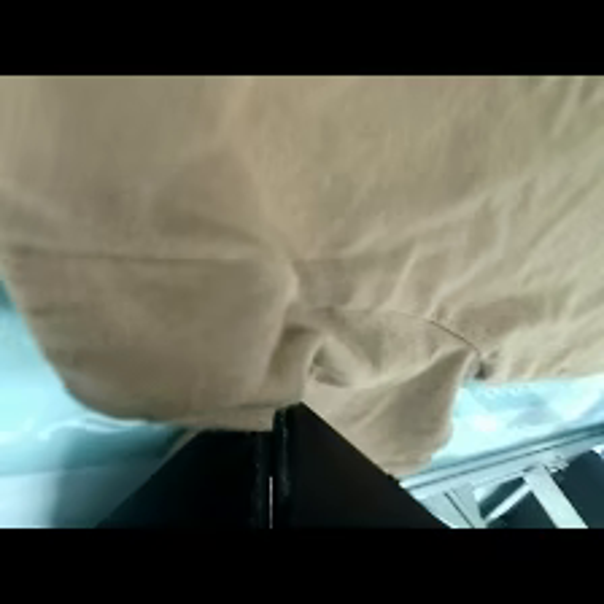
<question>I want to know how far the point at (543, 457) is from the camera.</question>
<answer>53.2cm.</answer>
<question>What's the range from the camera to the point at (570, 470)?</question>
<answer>56.9cm.</answer>
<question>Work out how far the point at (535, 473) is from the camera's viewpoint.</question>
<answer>54.2cm.</answer>
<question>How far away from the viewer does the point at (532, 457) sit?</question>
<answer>51.8cm.</answer>
